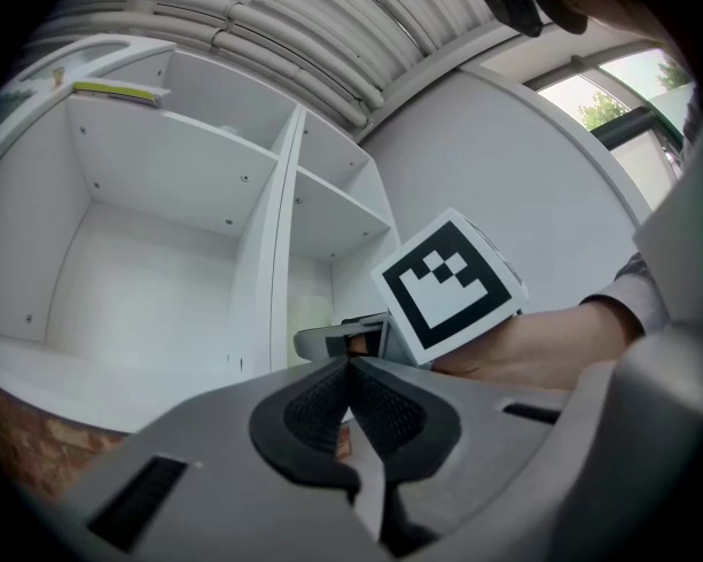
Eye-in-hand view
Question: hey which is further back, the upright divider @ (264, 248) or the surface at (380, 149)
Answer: Farther: the surface at (380, 149)

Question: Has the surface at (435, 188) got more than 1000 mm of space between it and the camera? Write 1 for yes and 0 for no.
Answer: 0

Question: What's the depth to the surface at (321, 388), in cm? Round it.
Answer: That's 8 cm.

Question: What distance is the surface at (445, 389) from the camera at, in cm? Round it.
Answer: I'd say 6 cm.

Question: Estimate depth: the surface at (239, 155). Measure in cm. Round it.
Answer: It's 19 cm away.

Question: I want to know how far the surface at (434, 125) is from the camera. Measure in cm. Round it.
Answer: That's 70 cm.

